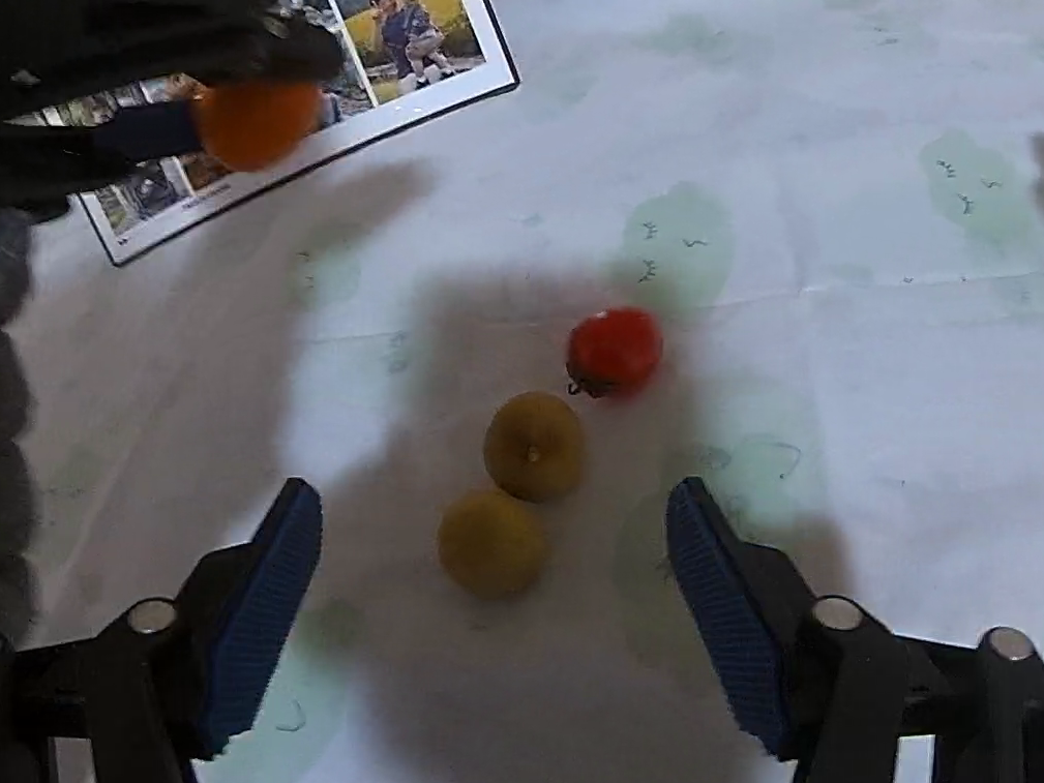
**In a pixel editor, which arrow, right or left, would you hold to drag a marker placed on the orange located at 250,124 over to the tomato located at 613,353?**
Right.

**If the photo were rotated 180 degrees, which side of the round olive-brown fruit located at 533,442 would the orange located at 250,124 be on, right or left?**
Right.

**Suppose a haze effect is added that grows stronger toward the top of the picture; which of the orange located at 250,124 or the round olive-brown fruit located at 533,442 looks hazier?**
The orange.

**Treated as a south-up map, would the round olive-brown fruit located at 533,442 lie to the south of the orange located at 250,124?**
No.

